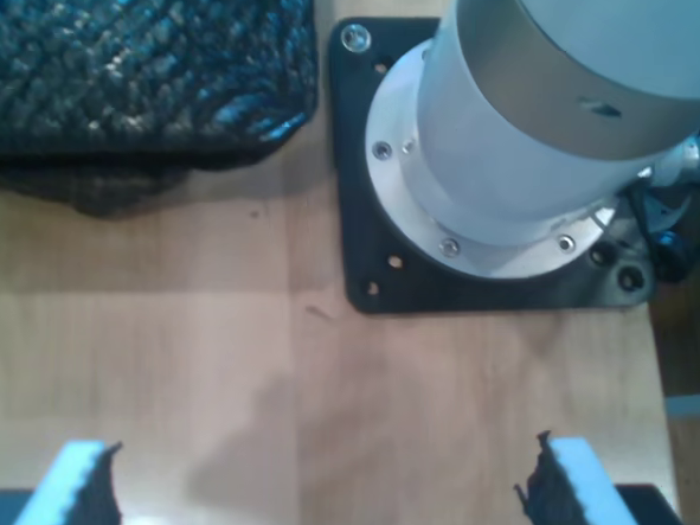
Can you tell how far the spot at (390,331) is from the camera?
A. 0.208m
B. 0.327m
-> B
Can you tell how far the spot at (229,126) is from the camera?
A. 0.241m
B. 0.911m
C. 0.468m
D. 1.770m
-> A
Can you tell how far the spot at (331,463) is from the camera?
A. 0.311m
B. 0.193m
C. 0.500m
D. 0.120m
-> A
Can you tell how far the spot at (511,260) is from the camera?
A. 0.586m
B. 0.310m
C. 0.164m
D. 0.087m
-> B
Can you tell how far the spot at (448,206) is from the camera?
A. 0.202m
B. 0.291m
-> B
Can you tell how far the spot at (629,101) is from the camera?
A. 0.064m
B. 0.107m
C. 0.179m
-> C
